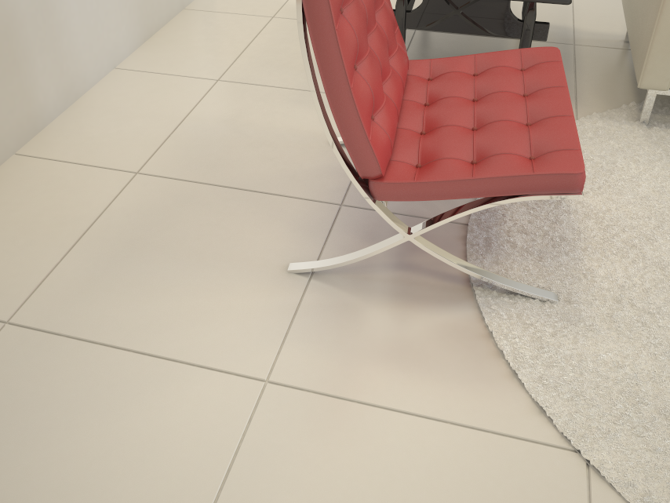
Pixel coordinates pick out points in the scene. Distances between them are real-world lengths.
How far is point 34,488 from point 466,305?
3.51ft

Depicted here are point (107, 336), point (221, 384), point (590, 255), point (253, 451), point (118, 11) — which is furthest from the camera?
point (118, 11)

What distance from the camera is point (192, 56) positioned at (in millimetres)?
2954

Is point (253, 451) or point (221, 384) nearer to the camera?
point (253, 451)

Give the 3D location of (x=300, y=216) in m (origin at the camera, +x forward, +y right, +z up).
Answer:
(2.09, -0.11, 0.10)

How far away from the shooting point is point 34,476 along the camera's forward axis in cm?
143

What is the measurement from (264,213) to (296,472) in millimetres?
869

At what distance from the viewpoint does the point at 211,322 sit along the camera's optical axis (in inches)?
69.3

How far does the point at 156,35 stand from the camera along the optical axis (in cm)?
313

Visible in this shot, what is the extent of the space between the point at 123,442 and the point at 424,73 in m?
1.35

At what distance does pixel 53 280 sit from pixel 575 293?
138cm

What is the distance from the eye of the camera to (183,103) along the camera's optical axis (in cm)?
263

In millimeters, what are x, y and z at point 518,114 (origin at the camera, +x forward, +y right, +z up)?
(1809, 478, 359)

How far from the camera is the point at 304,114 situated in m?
2.56

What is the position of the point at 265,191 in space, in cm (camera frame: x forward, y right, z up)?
(219, -22, 19)

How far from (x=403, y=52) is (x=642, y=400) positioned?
44.2 inches

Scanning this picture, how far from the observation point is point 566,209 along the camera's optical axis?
2.10 meters

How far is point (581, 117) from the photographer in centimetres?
254

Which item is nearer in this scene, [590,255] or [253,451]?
[253,451]

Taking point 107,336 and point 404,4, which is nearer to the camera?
point 107,336

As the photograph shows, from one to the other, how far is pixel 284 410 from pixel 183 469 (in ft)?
0.80

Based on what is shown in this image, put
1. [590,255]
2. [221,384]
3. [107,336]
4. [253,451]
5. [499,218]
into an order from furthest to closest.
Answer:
[499,218]
[590,255]
[107,336]
[221,384]
[253,451]

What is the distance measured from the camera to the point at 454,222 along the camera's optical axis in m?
2.07
